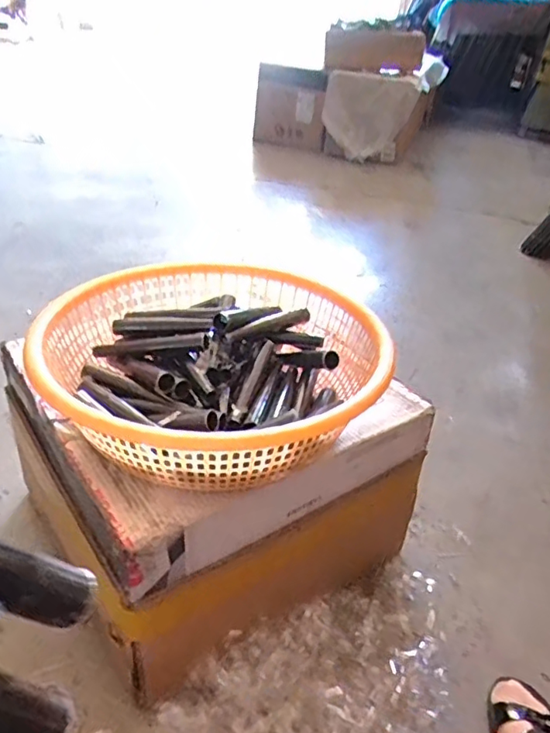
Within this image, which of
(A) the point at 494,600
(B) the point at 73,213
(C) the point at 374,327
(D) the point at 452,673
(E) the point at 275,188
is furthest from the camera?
(E) the point at 275,188

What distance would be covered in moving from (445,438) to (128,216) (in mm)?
1404

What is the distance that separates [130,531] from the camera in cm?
57.1

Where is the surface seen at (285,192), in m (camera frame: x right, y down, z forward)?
(0.046, -0.773, 2.550)

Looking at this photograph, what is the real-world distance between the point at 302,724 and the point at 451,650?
0.829 feet

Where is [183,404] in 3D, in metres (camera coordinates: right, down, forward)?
(-0.107, 0.045, 0.670)

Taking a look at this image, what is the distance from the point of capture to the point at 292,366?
75.8cm

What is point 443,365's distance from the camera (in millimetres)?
1433

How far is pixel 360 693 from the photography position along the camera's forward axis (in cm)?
71.6

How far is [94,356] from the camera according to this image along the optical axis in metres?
0.742

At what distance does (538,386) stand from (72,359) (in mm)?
1143

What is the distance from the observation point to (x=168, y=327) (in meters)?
0.738

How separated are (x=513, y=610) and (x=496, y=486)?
0.674 ft

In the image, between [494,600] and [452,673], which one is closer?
[452,673]

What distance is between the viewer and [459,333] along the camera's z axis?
5.289ft

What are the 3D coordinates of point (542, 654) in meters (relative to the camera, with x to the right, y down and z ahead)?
(0.385, 0.414, 0.825)

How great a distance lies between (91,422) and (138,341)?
245 millimetres

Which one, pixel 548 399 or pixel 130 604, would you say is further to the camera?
pixel 548 399

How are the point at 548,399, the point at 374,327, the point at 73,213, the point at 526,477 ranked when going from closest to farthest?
the point at 374,327 → the point at 526,477 → the point at 548,399 → the point at 73,213

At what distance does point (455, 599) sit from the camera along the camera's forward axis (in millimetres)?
869

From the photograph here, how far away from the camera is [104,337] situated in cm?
75.9

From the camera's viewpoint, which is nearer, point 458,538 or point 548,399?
point 458,538

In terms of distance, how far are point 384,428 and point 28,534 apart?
608 mm
